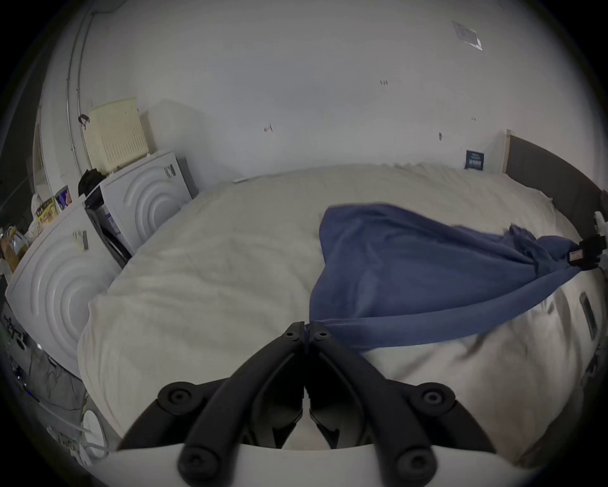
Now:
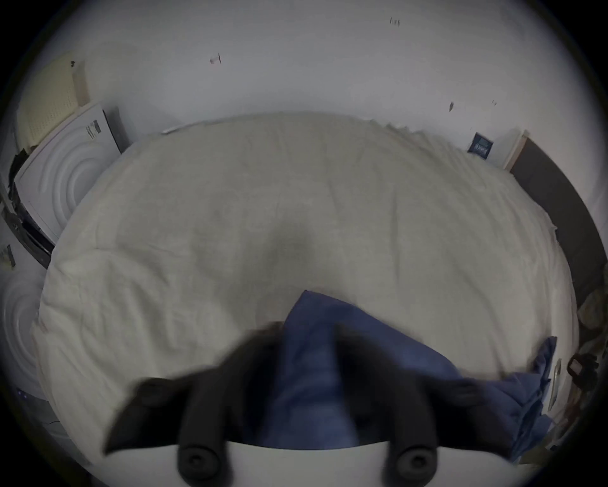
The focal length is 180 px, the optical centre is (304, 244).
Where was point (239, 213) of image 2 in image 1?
[318, 213]
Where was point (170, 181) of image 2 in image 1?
[265, 205]
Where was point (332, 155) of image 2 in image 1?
[360, 187]
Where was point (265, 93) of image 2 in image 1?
[307, 154]
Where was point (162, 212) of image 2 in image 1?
[268, 216]
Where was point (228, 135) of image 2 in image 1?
[293, 182]
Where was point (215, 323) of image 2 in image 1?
[318, 247]
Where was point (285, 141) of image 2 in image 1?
[331, 183]
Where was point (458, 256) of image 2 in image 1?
[439, 220]
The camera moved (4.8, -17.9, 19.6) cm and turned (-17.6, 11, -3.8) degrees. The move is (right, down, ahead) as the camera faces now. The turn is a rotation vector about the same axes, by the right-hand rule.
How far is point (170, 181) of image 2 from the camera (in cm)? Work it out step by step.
Same point in image 1: (265, 205)
Lens distortion: too large to triangulate
Depth by eye ≈ 27.8 cm
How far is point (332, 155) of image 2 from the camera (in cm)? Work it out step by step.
Same point in image 1: (360, 187)
Lens distortion: too large to triangulate
Depth by eye ≈ 33.2 cm
